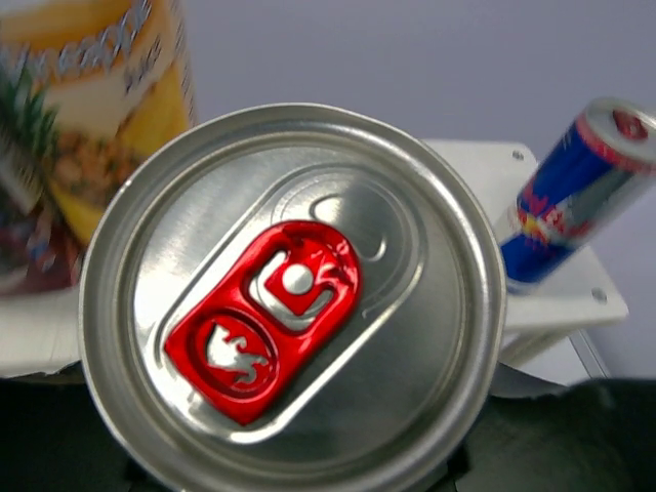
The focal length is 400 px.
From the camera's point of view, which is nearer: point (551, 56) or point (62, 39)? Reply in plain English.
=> Point (62, 39) is nearer.
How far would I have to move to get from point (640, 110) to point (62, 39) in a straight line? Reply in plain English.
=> Somewhere around 274 mm.
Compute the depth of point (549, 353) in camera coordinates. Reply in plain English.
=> Estimated at 676 mm.
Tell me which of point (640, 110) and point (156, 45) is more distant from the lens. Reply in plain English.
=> Probably point (640, 110).
